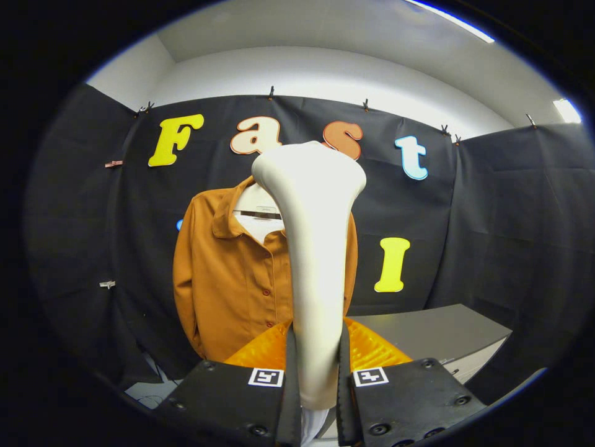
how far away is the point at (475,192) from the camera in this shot The camera sees the point at (475,192) at a depth of 0.77 metres.
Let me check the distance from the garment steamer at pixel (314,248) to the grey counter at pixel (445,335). distance from the garment steamer at pixel (314,248) to the grey counter at pixel (445,335) is roughly 0.57 metres
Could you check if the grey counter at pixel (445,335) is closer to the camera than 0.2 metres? No
